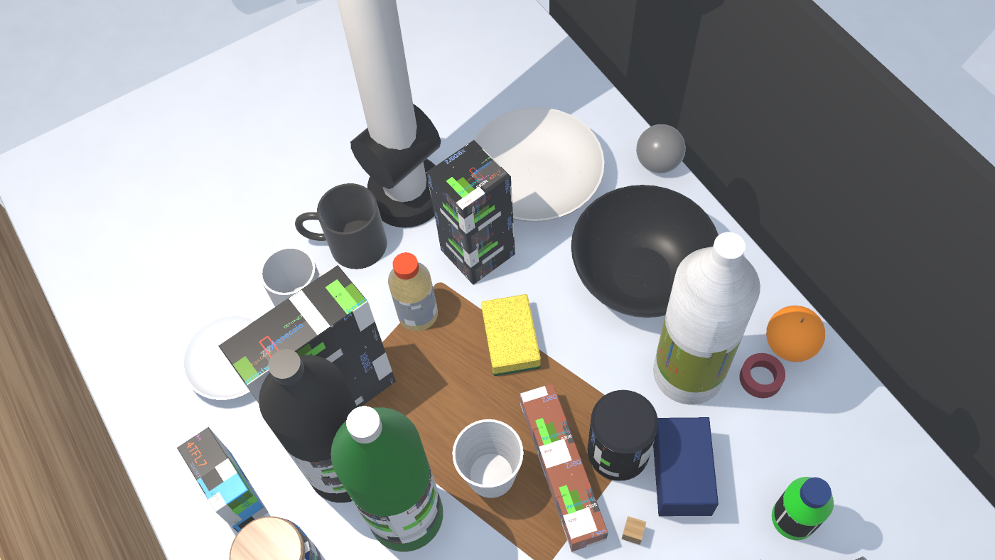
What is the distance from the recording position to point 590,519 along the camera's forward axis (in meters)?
1.108

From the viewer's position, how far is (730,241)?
0.957 metres

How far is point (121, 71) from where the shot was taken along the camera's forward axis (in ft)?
7.993

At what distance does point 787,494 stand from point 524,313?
382mm

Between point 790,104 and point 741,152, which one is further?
point 741,152

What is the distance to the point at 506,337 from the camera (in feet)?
4.030

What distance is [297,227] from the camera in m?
1.290

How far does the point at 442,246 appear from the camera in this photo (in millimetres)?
1308

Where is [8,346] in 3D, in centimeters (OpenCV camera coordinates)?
(-54.4, 7.4, 109.6)

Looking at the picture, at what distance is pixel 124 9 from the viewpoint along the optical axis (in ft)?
8.317

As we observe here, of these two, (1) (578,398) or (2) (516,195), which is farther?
(2) (516,195)

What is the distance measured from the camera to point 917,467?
45.61 inches

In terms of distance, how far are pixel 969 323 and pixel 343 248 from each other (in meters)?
0.813

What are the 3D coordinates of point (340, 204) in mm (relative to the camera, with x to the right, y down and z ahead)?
(-209, -100, 1306)

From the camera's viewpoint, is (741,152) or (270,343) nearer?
(270,343)

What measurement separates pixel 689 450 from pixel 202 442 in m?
0.553

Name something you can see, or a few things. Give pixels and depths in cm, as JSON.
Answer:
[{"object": "can", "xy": [622, 434], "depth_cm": 107.8}]

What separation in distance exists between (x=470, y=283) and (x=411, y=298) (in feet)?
0.429
